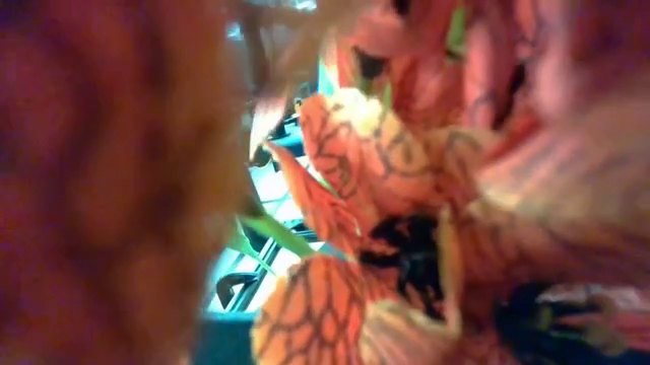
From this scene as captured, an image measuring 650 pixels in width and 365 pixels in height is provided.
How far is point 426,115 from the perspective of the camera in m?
0.08
